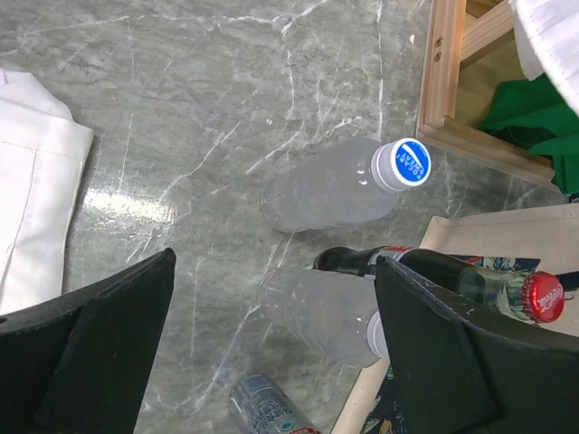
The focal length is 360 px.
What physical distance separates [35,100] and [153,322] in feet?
0.878

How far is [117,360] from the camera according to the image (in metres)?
0.101

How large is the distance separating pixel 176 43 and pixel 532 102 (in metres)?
0.432

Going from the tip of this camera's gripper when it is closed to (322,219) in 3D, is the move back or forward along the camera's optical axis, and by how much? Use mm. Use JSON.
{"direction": "forward", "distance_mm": 134}

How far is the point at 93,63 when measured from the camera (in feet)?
1.122

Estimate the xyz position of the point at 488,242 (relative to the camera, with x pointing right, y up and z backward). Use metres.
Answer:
(0.218, -0.026, -0.382)

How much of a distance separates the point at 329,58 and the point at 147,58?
0.213m

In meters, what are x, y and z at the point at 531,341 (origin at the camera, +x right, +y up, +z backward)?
(0.044, -0.022, -0.063)

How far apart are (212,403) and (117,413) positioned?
0.941 feet

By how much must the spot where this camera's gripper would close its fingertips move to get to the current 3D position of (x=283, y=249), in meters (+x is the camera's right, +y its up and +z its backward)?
(0.001, -0.016, -0.247)

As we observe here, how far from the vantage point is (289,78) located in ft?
1.365

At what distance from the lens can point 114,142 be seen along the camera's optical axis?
34.3cm

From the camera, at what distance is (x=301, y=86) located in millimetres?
421

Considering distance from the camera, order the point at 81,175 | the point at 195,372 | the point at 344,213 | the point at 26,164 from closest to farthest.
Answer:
the point at 344,213 < the point at 26,164 < the point at 81,175 < the point at 195,372

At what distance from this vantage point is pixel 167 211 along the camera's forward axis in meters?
0.356

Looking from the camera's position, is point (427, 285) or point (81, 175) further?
point (81, 175)

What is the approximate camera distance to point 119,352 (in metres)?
0.102

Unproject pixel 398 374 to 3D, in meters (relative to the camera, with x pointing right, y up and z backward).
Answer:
(0.037, -0.052, -0.117)

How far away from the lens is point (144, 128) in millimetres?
354

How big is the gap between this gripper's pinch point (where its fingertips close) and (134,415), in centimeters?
7.3

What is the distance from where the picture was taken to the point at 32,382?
68 millimetres

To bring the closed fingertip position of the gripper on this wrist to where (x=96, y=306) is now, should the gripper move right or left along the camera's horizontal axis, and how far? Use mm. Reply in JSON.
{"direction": "left", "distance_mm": 43}

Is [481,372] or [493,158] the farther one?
[493,158]

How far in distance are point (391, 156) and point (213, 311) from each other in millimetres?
247

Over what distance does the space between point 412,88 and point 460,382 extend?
477mm

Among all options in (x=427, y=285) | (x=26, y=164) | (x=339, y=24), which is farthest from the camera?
(x=339, y=24)

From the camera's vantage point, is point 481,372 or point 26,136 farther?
point 26,136
